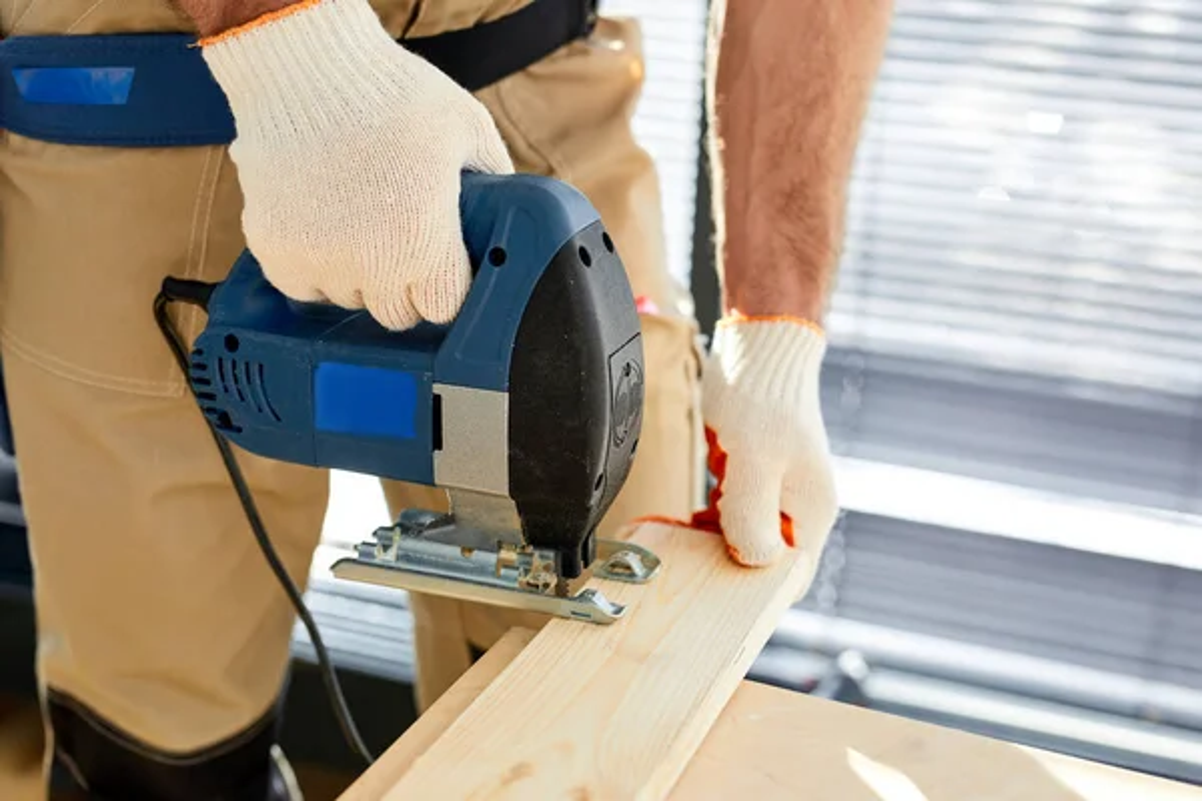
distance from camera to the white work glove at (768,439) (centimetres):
109.0
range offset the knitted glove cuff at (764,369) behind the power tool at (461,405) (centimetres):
14.8
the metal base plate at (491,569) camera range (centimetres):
102.8
